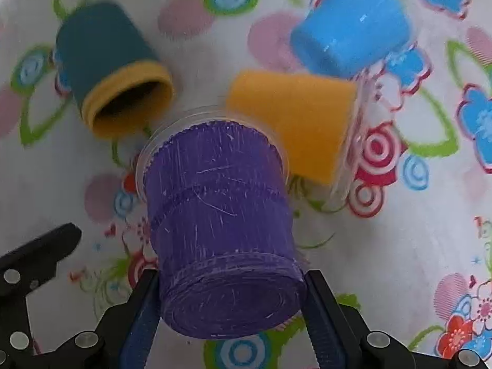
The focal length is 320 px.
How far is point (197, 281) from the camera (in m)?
0.09
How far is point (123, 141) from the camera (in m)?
0.23
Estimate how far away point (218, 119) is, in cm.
13.5
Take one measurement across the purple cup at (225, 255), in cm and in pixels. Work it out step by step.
Physical size ≈ 8.8 cm
Edge pixels: (206, 124), (238, 338)
Size in the image = √((238 − 206)² + (338 − 124)²) = 216 px
